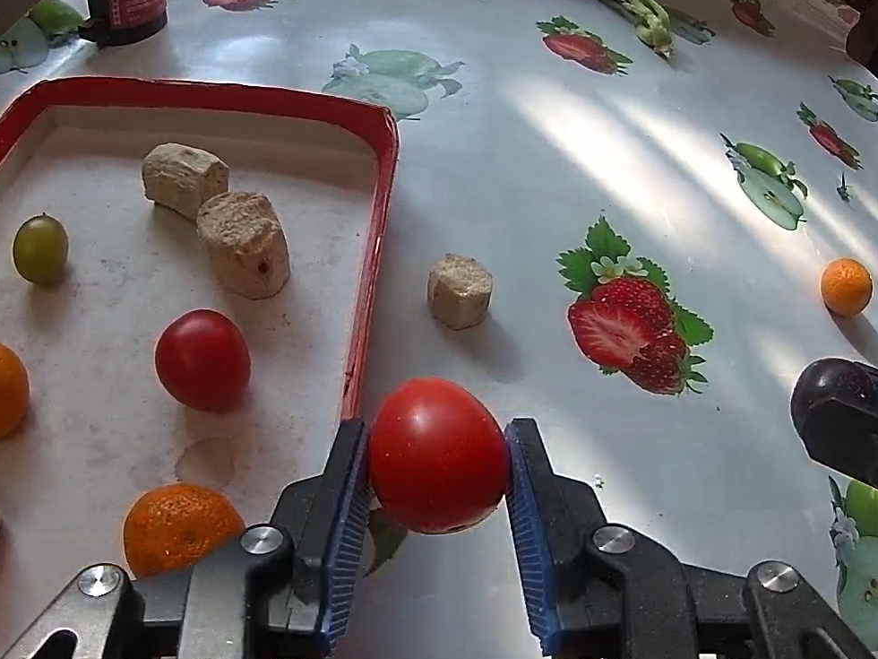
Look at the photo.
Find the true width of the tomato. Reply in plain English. The tomato: about 1.1 inches.
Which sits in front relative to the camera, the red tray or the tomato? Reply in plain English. The tomato is in front.
